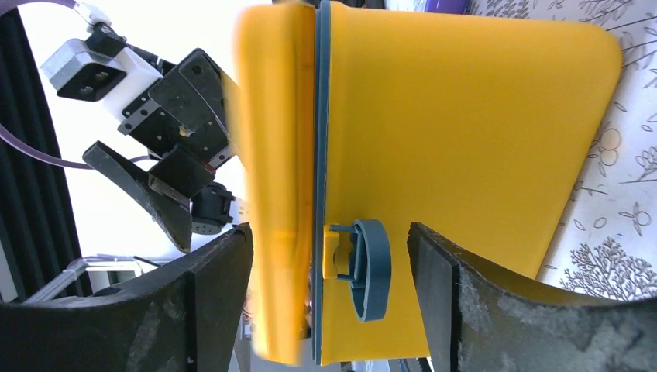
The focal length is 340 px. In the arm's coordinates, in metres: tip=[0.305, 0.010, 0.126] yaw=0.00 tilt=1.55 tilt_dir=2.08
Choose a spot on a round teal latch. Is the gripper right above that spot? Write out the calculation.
Round teal latch: at (368, 278)
Where the gripper would land: (594, 230)
Error right in the picture ≈ 0.010 m (measured parallel to the ground, though from here the point appears left of the landing spot)
Error up in the picture ≈ -0.020 m
Picture right, in the arm's axes = (cos(yaw), sin(yaw)) = (cos(0.00), sin(0.00)) = (1.000, 0.000)
Picture up, in the arm's axes = (-sin(yaw), cos(yaw)) = (0.000, 1.000)
Move = error right × picture right + error up × picture up = 0.010 × (1.000, 0.000) + (-0.020) × (0.000, 1.000) = (0.010, -0.020) m
New position = tip + move = (0.305, 0.010) + (0.010, -0.020) = (0.315, -0.010) m
Distance to move = √(0.010² + (-0.020)²) = 0.022 m
Lined up (within 0.02 m)? 0.022 ≥ 0.02, so no
